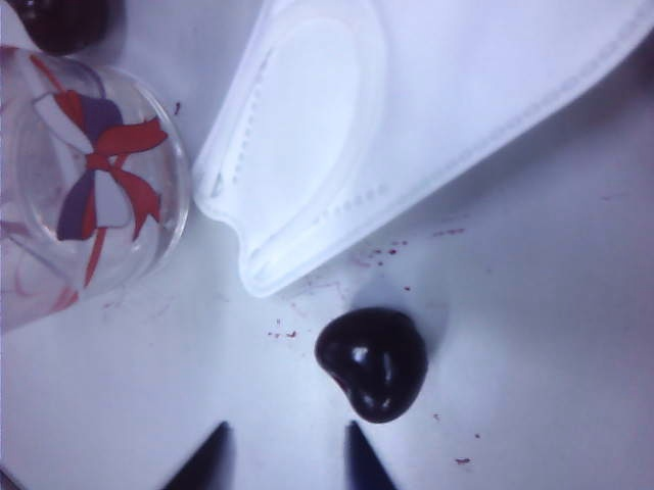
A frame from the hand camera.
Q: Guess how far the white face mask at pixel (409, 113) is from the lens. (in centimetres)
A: About 10.0 cm
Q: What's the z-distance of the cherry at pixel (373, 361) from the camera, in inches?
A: About 4.7 in
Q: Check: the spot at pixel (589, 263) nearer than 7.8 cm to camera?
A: No
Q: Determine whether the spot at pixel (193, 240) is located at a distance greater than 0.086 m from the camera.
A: Yes
